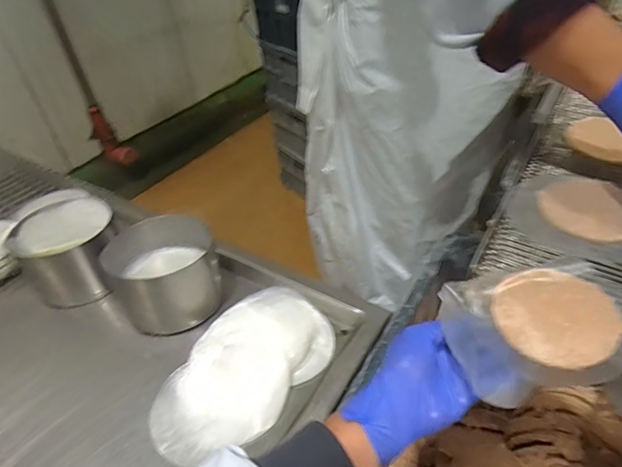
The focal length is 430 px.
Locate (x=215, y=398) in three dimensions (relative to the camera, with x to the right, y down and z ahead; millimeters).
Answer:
(-116, 200, 523)

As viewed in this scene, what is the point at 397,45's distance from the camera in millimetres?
582

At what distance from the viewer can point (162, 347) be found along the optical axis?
0.597 meters

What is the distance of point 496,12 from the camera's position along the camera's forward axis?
1.272 ft

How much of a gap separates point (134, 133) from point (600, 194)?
101.22 inches

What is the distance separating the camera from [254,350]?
0.557m

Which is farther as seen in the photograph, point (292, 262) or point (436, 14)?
point (292, 262)

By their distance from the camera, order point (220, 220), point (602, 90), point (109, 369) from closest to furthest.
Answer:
point (602, 90), point (109, 369), point (220, 220)

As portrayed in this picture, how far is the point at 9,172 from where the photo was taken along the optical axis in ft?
3.135

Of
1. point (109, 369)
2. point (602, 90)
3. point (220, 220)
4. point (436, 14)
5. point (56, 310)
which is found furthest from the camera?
point (220, 220)

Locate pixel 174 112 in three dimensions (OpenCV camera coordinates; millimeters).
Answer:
(-872, -770, 2759)

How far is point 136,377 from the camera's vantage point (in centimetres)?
56.2

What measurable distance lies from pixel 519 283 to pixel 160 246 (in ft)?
1.677

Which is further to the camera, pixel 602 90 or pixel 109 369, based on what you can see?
pixel 109 369

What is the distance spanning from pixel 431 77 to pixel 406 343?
1.270 feet

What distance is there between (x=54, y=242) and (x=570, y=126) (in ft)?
2.251

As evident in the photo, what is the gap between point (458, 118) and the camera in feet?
2.066

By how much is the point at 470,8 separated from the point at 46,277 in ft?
2.252

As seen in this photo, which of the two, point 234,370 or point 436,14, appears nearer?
point 436,14

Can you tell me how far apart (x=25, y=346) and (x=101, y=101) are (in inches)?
85.45

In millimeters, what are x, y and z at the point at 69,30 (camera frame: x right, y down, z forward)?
(-1301, -1094, 2341)

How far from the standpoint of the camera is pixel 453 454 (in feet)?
1.760

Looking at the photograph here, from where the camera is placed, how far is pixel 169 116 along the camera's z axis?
2751mm
